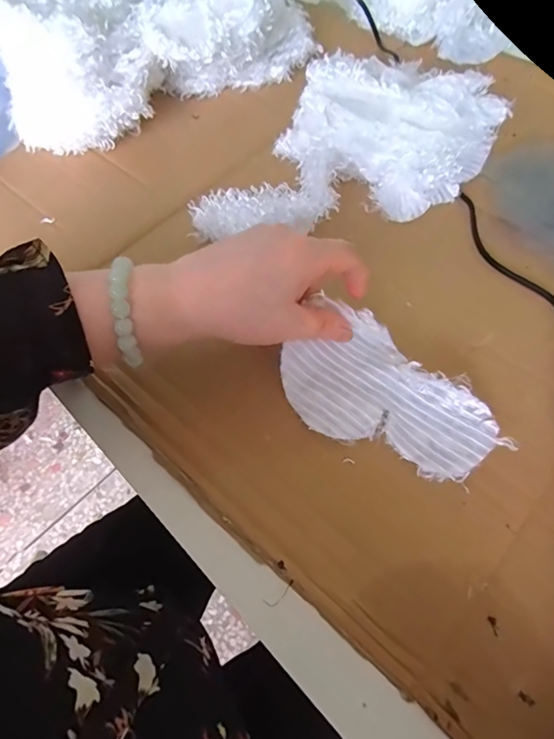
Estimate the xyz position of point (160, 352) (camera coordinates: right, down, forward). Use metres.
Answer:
(-0.084, -0.012, 0.323)

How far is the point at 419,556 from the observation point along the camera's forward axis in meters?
0.25

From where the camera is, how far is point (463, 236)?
1.218ft

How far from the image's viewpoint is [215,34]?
42.9cm

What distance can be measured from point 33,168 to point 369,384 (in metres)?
0.39

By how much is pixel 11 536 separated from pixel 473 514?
110.7cm

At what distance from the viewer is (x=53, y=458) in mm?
1131

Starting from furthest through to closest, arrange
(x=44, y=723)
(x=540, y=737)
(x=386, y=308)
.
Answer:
(x=386, y=308), (x=540, y=737), (x=44, y=723)

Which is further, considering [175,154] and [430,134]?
[175,154]

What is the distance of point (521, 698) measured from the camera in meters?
0.22

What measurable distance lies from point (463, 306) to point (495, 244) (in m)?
0.07

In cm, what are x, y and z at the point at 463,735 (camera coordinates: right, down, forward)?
(9.0, 17.7, 21.7)

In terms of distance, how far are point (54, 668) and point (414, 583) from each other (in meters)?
0.18

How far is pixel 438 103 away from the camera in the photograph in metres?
0.37

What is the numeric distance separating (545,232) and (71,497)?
1.09 m

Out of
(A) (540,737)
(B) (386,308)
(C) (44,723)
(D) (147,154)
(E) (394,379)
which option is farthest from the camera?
(D) (147,154)

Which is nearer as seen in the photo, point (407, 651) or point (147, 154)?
point (407, 651)

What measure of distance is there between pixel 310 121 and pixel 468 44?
270 millimetres

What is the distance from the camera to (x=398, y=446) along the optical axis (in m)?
0.27

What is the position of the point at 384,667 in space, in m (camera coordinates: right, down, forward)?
(0.055, 0.154, 0.232)

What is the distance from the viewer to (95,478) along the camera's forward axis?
1.10 metres

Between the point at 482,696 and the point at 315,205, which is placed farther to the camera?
the point at 315,205

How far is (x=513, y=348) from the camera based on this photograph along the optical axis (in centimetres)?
32.0
